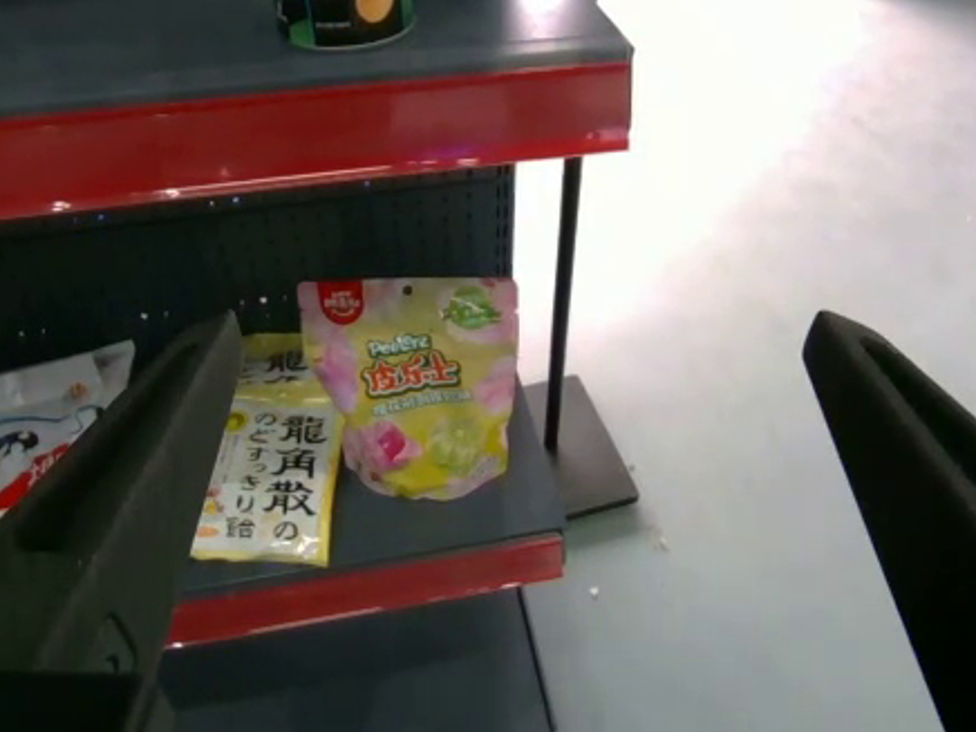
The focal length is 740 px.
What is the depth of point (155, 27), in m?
0.365
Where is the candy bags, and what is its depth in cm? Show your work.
Position in the image: (410, 386)
Edges: (325, 389), (515, 389)
Span in the image = 515 - 325 = 190 px
Physical span ≈ 15.5 cm
Depth = focal length * physical span / span in the image = 740 * 15.5 / 190 = 60.4 cm
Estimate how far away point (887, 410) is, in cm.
10.3
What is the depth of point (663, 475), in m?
1.318
